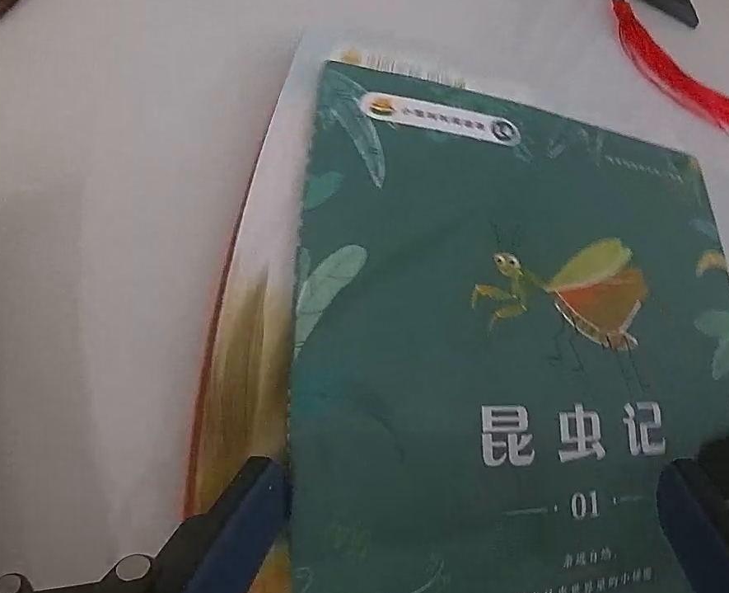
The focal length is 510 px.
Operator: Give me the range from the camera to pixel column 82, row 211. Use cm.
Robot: 14.4 centimetres
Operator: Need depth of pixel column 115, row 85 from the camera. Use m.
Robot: 0.162 metres
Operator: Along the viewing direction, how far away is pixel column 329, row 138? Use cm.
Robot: 15.1 centimetres
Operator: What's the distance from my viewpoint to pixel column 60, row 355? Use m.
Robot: 0.129 metres
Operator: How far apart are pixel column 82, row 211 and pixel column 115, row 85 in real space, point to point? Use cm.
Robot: 5.3 centimetres
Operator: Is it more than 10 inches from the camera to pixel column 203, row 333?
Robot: No
